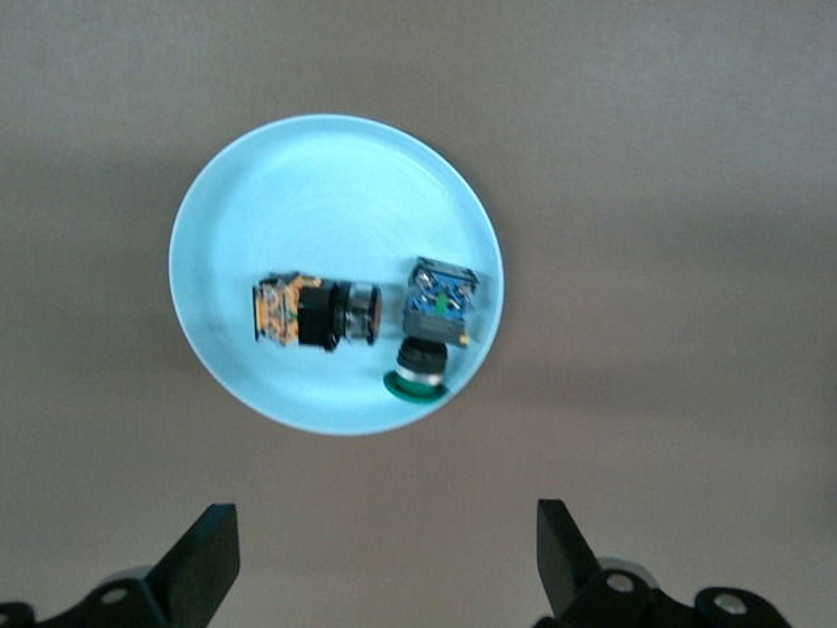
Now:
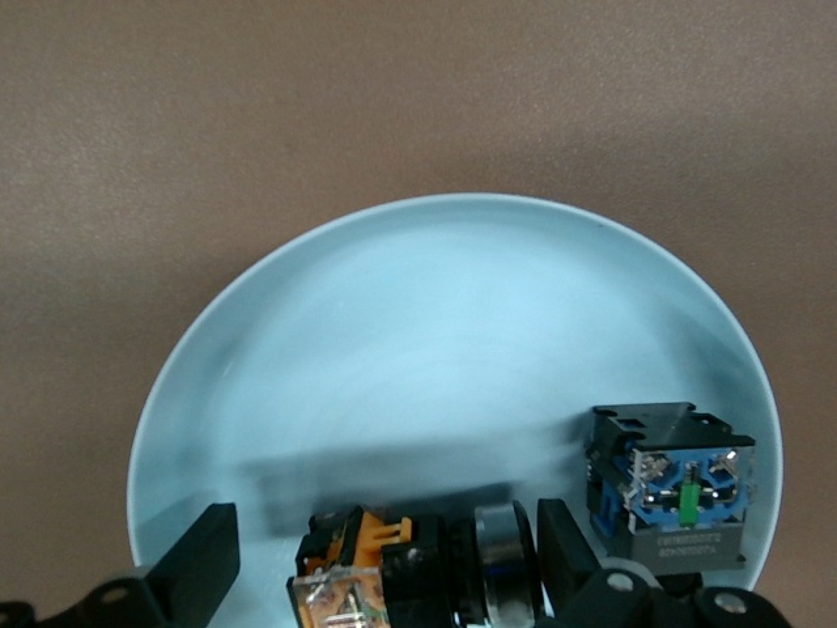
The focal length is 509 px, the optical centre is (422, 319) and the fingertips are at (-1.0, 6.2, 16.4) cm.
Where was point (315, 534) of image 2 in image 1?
[271, 276]
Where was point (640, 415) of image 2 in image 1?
[436, 263]
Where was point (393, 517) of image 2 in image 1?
[312, 277]
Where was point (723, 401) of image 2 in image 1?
[483, 268]
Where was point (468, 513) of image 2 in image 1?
[349, 283]
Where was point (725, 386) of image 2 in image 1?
[484, 260]
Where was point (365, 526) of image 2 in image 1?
[298, 277]
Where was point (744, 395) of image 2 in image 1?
[490, 264]
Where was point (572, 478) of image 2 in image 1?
[400, 292]
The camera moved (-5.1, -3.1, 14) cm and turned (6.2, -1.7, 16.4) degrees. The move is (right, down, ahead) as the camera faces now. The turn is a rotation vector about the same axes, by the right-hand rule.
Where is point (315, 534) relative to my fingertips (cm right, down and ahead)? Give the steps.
In image 1: (271, 276)
Lens distortion: small
Corrected for the turn = (271, 276) rotated by (-6.2, 1.7, -16.4) degrees = (289, 372)
Shift in y = 372 - 534 = -162 px
Pixels from centre = 372 - 319 = 53 px
Depth = (focal length * move down - pixels from centre * move ahead) / shift = (509 * (-3.1) - 53 * 14) / (-162) = (-1577.9 - 742) / (-162) = -2319.9 / (-162) = 14.3 cm
Right of the camera = (x - centre x) * depth / focal length = (315 - 422) * 14.3 / 509 = -3.0 cm
Down from the camera = (y - centre y) * depth / focal length = (534 - 319) * 14.3 / 509 = 6.0 cm
From the fingertips = (right, down, depth) - fingertips = (-3.0, 6.0, 14.3) - (-1.0, 6.2, 16.4) = (-2.0, -0.2, -2.1) cm
If I closed now, would that point be between the fingertips? yes
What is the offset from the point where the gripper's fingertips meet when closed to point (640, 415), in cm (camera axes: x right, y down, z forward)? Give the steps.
In image 1: (436, 263)
Lens distortion: small
Corrected for the turn = (436, 263) rotated by (-6.2, 1.7, -16.4) degrees = (442, 314)
Shift in x = 442 - 640 = -198 px
Pixels from centre = 442 - 422 = 20 px
Depth = (focal length * move right - pixels from centre * move ahead) / shift = (509 * (-5.1) - 20 * 14) / (-198) = (-2595.9 - 280) / (-198) = -2875.9 / (-198) = 14.5 cm
Right of the camera = (x - centre x) * depth / focal length = (640 - 422) * 14.5 / 509 = 6.2 cm
Down from the camera = (y - centre y) * depth / focal length = (415 - 319) * 14.5 / 509 = 2.7 cm
From the fingertips = (right, down, depth) - fingertips = (6.2, 2.7, 14.5) - (-1.0, 6.2, 16.4) = (7.2, -3.5, -1.9) cm
If I closed now, would that point be between the fingertips? no
